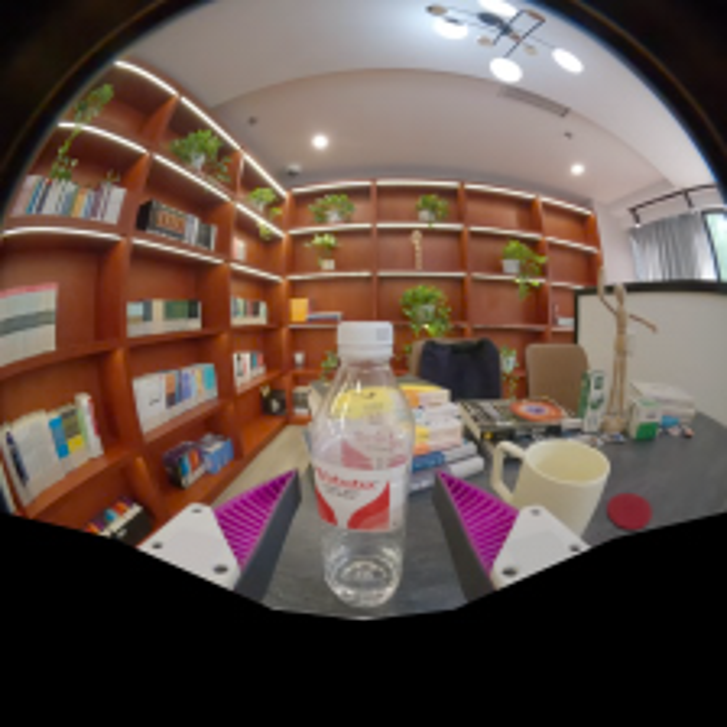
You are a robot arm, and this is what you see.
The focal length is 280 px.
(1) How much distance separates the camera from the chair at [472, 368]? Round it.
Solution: 103 cm.
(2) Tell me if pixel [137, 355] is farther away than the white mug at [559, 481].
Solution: Yes.
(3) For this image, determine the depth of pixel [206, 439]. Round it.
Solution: 156 cm.
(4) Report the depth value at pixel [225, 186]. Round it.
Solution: 146 cm.
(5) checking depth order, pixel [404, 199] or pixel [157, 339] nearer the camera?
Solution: Pixel [157, 339].
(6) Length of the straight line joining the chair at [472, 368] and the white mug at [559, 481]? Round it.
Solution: 92 cm.
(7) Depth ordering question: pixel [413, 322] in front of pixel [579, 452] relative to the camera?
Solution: No.
